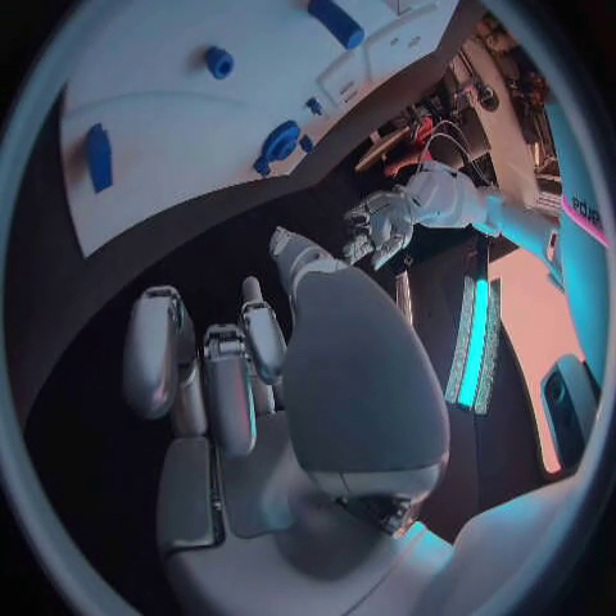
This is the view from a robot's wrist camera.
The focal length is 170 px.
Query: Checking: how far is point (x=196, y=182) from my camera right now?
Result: 0.154 metres from the camera.
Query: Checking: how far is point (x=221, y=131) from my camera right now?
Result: 0.119 metres from the camera.
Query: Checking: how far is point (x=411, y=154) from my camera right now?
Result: 1.295 metres from the camera.
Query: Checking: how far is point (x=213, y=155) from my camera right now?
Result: 0.140 metres from the camera.
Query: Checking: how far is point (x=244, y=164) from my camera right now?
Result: 0.200 metres from the camera.
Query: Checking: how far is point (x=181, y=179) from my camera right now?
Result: 0.129 metres from the camera.
